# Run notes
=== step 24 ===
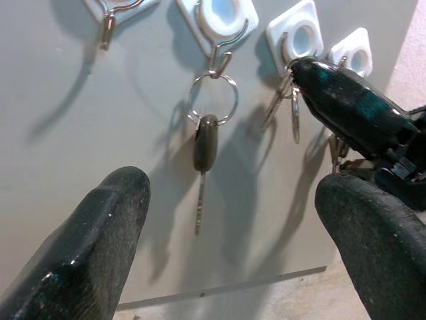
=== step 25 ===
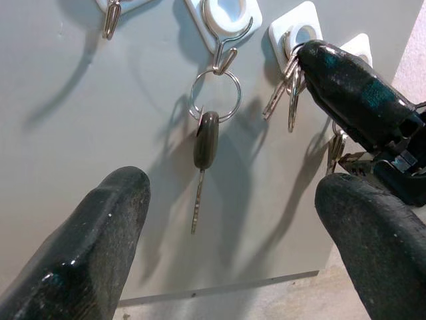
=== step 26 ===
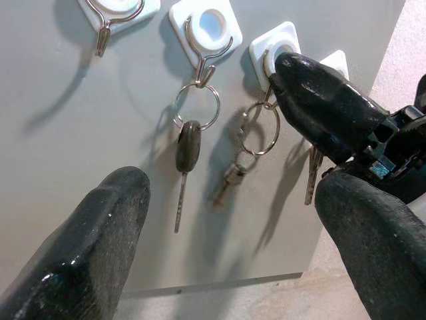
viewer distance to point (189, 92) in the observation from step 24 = 16.4 cm
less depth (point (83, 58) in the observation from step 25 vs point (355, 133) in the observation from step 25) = point (83, 58) in the observation from step 25
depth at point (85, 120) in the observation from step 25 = 14.2 cm
